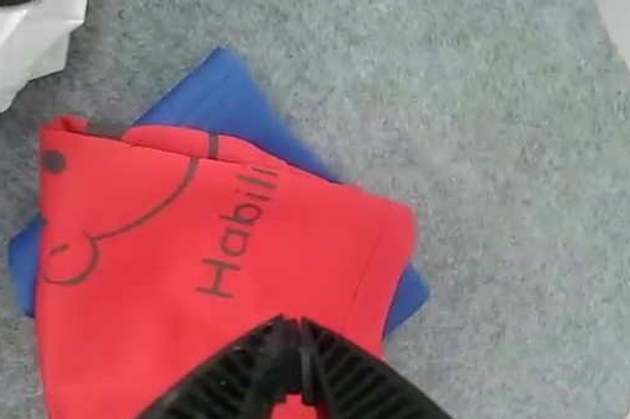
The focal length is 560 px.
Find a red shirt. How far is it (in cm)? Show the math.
Position in the image: (192, 280)
Edge pixels: (39, 291), (390, 301)
Span in the image = sqrt((390 - 39)^2 + (301 - 291)^2) = 351 px
True span: about 16.1 cm
Depth = focal length * true span / span in the image = 560 * 16.1 / 351 = 25.7 cm
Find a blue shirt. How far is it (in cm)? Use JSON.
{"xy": [234, 88], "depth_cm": 25.7}
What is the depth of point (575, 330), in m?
0.412
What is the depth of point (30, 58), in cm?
22.8
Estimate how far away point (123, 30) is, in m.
0.254
